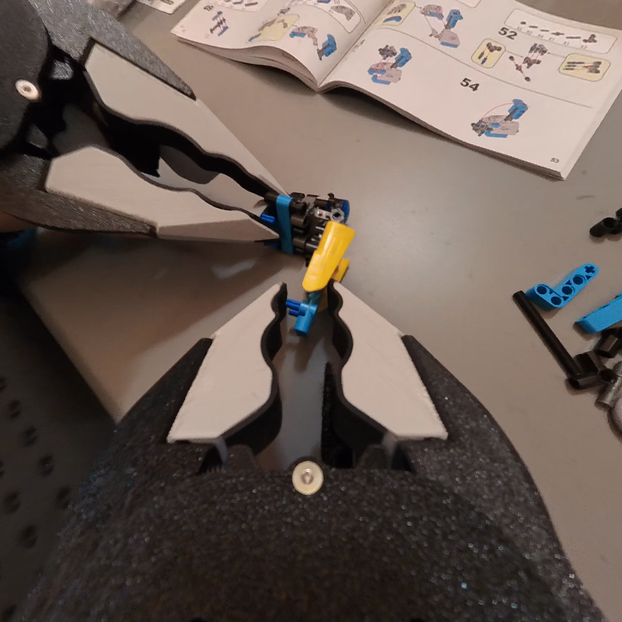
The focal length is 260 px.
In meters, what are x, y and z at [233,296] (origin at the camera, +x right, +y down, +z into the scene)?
(-0.052, -0.010, 0.174)

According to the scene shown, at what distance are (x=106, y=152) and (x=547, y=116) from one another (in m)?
0.26

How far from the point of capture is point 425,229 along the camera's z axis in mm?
165

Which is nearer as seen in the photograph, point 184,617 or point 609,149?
point 184,617

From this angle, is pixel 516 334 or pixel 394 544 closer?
pixel 394 544

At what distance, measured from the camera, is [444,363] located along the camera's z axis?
0.14 metres

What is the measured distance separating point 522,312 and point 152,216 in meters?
0.20

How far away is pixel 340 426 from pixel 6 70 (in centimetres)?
17.5

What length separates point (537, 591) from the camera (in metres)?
0.04

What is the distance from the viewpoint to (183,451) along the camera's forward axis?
6.0 cm

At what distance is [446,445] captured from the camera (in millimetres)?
61

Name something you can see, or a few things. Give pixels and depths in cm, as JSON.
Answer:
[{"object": "small assembly", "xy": [303, 215], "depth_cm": 14.6}, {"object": "blue angled beam", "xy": [565, 289], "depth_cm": 13.8}]

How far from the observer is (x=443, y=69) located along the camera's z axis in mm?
187

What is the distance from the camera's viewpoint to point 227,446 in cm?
6.3

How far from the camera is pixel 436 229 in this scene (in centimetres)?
16.4

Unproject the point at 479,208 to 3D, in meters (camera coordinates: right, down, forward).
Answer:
(0.105, -0.064, 0.163)

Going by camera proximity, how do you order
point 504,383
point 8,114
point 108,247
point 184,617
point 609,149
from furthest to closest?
point 108,247 → point 609,149 → point 504,383 → point 8,114 → point 184,617

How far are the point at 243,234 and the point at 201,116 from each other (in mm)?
58
